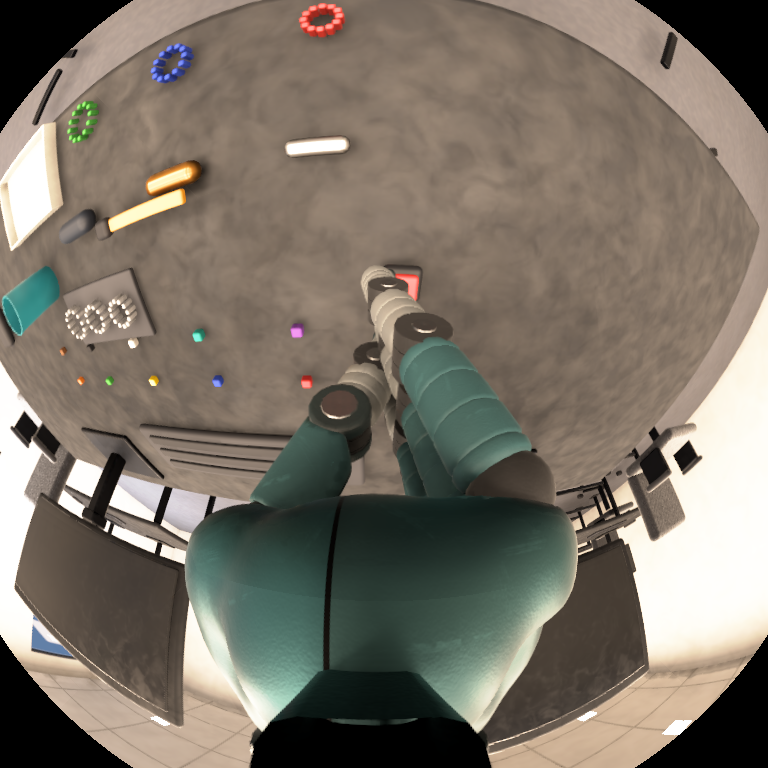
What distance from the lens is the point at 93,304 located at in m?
0.195

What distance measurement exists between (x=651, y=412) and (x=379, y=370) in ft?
2.223

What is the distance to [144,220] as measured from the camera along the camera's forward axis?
0.163m

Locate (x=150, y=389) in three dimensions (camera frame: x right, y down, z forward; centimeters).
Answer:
(-35.9, 0.8, 31.9)

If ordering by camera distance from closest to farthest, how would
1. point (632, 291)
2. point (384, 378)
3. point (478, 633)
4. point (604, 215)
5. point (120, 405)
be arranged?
point (478, 633)
point (384, 378)
point (604, 215)
point (632, 291)
point (120, 405)

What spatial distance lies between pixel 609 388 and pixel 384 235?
1.368ft

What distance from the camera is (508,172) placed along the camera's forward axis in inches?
6.47

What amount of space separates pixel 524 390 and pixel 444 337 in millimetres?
321

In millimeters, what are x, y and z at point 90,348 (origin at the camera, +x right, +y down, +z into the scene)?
(-440, -53, 243)

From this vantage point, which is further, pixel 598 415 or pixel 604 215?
pixel 598 415

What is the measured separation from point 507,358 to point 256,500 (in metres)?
0.304

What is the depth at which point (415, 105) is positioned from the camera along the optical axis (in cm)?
13.0

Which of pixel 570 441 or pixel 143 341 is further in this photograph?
pixel 570 441

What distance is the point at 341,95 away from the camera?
0.122 meters

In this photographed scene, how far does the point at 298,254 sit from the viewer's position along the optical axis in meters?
0.215

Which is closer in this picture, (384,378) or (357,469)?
(384,378)

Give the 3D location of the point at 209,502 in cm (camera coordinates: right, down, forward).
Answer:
(-149.7, 101.7, 189.4)

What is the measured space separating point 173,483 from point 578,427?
0.951 meters

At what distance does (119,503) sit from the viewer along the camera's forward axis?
2.631m

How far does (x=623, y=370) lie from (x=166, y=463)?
916mm

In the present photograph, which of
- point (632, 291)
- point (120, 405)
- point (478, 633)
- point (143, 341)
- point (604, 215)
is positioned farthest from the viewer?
point (120, 405)

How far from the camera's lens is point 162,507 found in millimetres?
1261

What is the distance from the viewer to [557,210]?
182 millimetres
